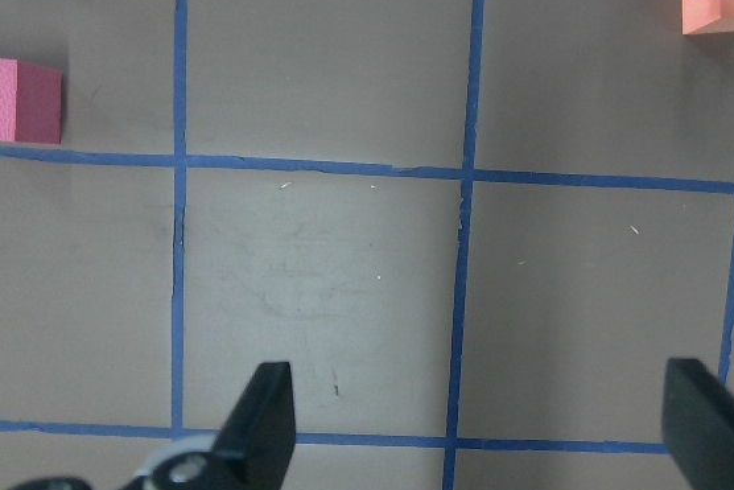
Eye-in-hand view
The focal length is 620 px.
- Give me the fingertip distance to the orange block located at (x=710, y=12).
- About 41.8 cm.
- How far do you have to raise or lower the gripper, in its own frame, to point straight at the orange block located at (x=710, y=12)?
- Up 13.1 cm.
